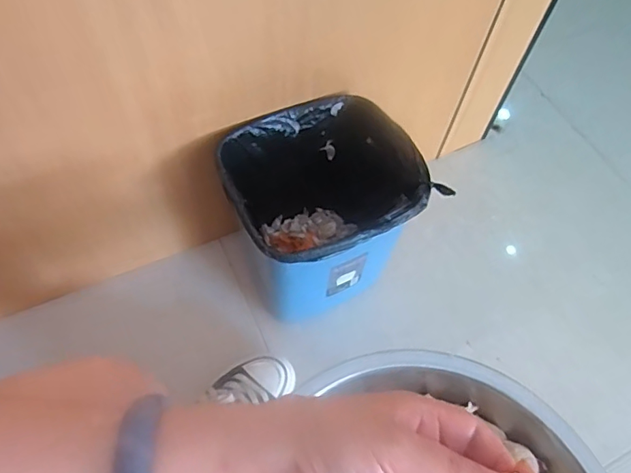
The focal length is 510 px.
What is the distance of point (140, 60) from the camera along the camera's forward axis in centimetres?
55.3

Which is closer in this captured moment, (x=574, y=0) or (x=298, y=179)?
(x=298, y=179)

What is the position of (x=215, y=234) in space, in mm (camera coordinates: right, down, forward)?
(-178, -3, 911)

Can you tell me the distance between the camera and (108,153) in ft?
2.09

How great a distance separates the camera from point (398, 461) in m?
0.23

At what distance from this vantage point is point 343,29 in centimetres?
64.8

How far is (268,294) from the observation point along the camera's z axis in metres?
0.84

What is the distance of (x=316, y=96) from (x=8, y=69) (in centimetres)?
37.9

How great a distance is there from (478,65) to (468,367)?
0.59 metres

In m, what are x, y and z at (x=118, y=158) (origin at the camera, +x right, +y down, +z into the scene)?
(-0.252, -0.100, 0.651)

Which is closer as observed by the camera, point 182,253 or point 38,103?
point 38,103

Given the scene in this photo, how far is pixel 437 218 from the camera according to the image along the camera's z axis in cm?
100.8

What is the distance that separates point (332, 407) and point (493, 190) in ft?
2.87

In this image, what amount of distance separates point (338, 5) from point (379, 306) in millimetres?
499

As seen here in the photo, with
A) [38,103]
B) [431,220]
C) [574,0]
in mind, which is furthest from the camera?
[574,0]

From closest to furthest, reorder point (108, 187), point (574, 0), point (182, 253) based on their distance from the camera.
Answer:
point (108, 187) → point (182, 253) → point (574, 0)

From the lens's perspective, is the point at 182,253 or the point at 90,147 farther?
the point at 182,253

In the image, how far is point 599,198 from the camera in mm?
1024

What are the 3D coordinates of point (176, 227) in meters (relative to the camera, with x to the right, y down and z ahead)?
(-0.229, -0.014, 0.840)

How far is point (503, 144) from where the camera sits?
3.643 feet

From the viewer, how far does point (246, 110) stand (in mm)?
683

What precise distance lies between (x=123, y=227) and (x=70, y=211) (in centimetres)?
9.3

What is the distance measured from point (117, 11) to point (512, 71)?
70.5cm
